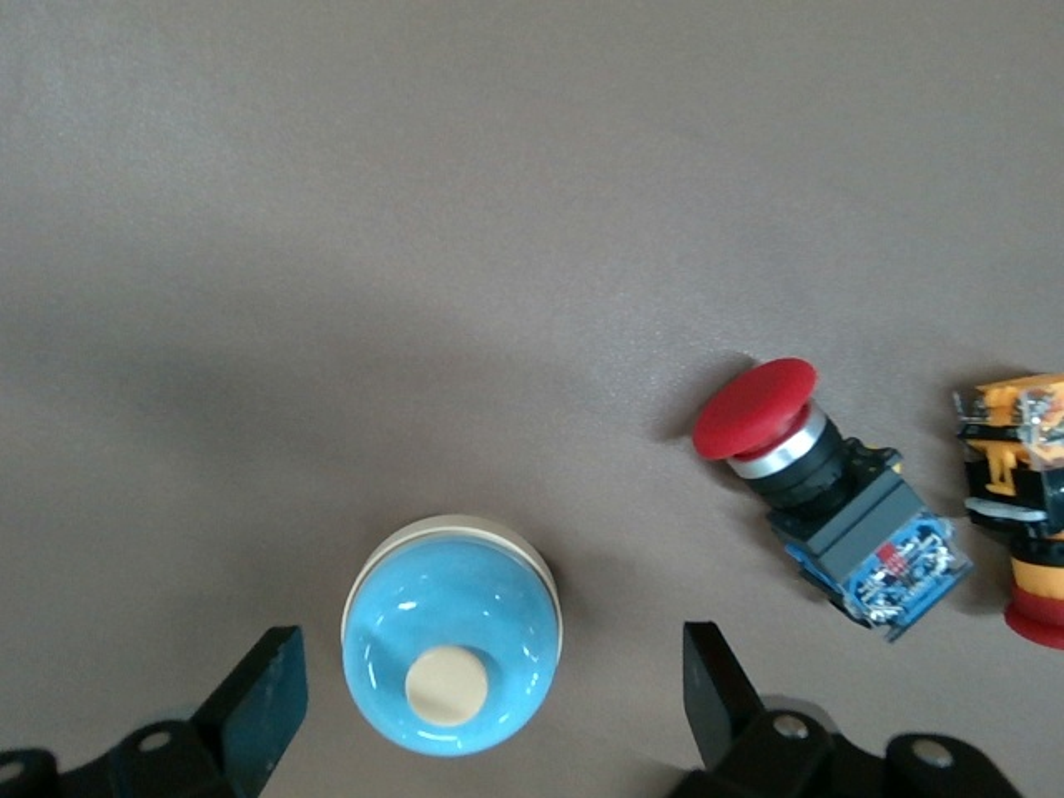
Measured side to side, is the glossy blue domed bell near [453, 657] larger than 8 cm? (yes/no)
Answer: no
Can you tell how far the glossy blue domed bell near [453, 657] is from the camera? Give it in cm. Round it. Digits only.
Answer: 16
